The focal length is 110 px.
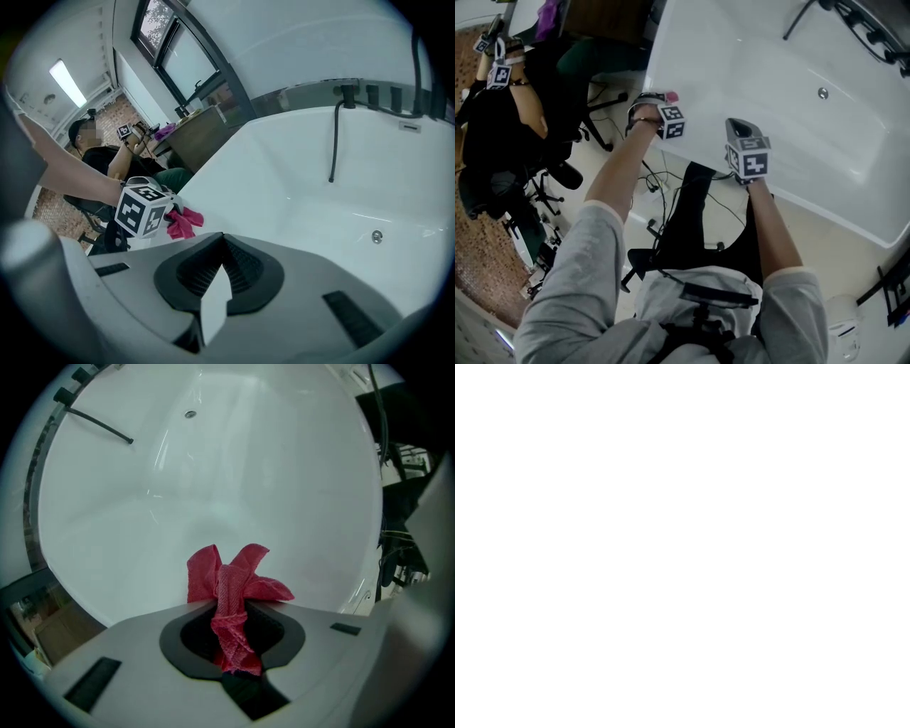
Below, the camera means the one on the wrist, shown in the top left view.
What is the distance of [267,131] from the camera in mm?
459

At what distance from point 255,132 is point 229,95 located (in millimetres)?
769

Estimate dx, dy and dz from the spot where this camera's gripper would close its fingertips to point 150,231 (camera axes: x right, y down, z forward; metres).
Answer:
(-0.126, 0.039, 0.047)

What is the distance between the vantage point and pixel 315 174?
15.88 inches

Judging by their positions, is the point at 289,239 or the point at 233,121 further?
the point at 233,121

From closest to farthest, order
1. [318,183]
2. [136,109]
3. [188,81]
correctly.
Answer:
[318,183] → [188,81] → [136,109]

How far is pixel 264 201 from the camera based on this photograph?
50.8cm

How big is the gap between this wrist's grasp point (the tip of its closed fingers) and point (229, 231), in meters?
0.350

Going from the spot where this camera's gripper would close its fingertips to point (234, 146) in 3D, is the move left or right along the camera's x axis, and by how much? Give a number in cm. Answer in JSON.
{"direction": "right", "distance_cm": 4.3}

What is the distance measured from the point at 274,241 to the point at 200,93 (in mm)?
1528

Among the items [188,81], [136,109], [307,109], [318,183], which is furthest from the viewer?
[136,109]

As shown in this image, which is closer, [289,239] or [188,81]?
[289,239]

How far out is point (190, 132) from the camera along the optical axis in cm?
63.6

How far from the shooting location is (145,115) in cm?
175.4

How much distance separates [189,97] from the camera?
122.1 cm

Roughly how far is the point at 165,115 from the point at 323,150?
1720 millimetres

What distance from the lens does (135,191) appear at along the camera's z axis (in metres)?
0.142

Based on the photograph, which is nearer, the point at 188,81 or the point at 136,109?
the point at 188,81

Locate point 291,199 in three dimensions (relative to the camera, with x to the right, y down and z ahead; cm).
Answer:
(35.6, 11.3, 53.6)

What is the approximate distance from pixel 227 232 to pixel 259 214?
18.3 centimetres

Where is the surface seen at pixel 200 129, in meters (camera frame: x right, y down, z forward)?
(-0.175, -0.334, 0.678)

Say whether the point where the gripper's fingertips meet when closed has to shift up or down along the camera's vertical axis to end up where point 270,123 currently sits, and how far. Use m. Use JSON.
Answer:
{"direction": "up", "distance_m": 0.302}

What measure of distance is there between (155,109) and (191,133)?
132.4 centimetres

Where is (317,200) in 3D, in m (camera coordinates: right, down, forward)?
(0.463, 0.108, 0.447)

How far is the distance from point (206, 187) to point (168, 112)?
1.505 metres

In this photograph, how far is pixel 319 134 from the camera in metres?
0.314

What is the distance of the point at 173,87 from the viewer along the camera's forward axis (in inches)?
45.28
